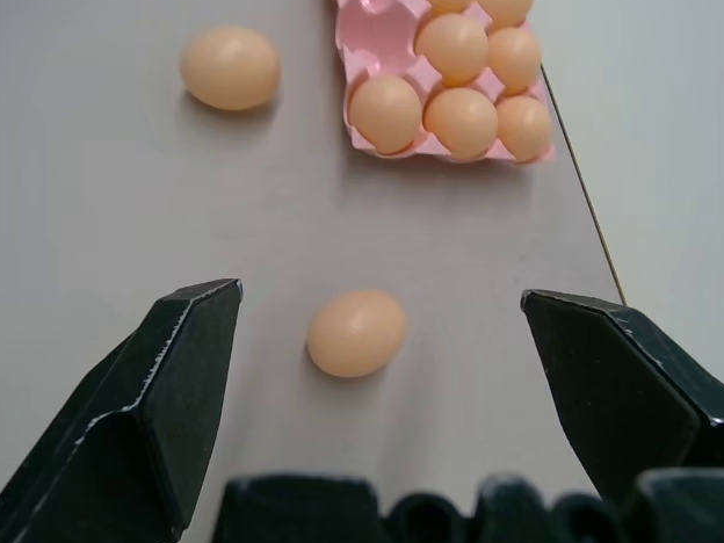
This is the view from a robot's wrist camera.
How far off is the spot at x=417, y=59 from whoever took this picture? Answer: 25.6 cm
What's the length of the vector from the spot at x=118, y=379 to the spot at x=88, y=415? Answer: 0.6 cm
How far into the scene is the spot at x=518, y=56, counting from the camera? Answer: 27.3 cm
How much distance separates the camera from the spot at x=396, y=125? Answer: 23.0 cm
distance from the spot at x=214, y=415 to the spot at x=417, y=59? Answer: 23.4 cm
The spot at x=644, y=397 to the spot at x=396, y=125, how far? Answer: 19.0 cm
Tell me the distance from the viewpoint to the spot at x=88, y=415. Answer: 5.5 cm
Compute the depth of the spot at x=214, y=415 in camera coordinates. Answer: 8.2 cm
